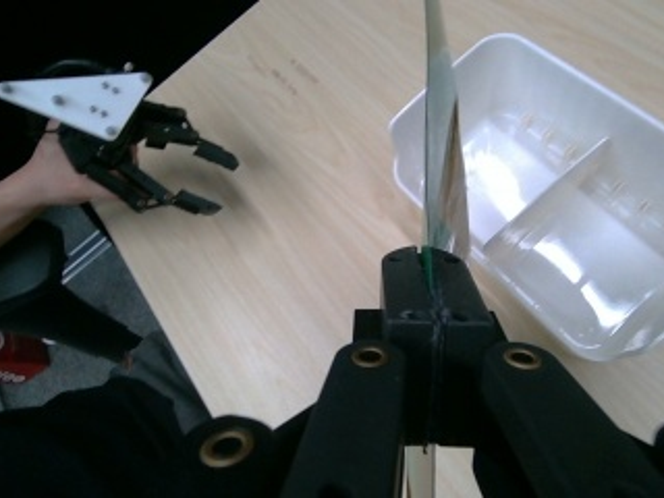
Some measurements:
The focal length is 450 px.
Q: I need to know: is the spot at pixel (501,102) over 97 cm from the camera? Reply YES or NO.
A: NO
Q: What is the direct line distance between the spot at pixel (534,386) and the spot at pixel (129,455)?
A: ~52.3 cm
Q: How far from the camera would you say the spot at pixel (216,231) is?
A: ~48.4 cm
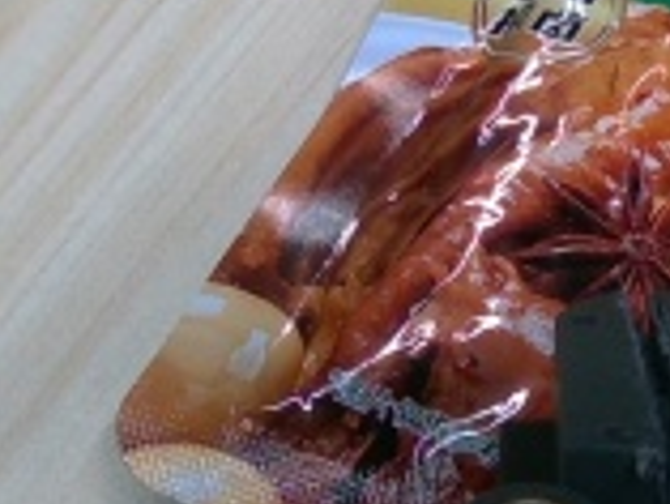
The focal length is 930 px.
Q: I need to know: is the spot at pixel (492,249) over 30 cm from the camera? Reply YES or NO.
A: NO
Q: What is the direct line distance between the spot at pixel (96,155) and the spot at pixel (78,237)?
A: ~1.4 cm
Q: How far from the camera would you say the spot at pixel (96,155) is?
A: ~16.3 cm
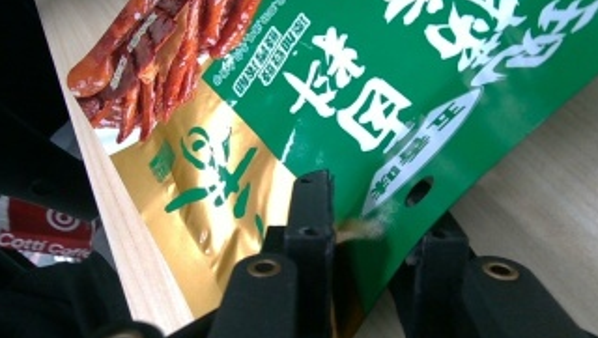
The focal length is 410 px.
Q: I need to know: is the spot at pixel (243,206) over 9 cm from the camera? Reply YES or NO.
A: YES
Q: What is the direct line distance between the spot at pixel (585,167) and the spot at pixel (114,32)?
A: ~22.0 cm
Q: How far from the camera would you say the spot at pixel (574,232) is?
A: ~9.2 cm
